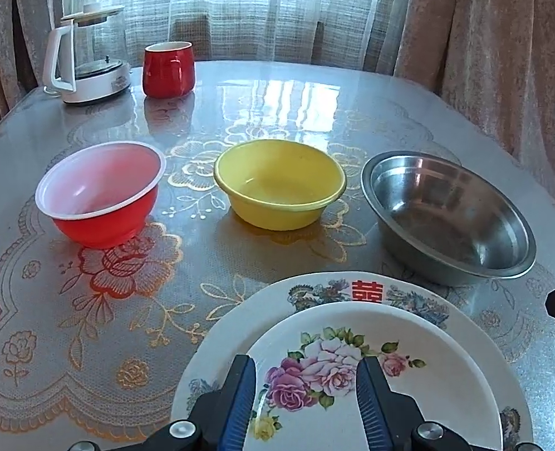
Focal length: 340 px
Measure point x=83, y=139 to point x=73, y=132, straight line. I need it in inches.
Around 1.7 in.
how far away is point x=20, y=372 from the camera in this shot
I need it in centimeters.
Roughly 17.1 cm.
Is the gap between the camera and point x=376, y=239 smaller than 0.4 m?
Yes.
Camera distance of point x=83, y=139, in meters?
Maybe 0.414 m.
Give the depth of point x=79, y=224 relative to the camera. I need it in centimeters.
That's 22.4 cm.
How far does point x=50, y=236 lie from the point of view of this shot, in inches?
Around 10.7 in.
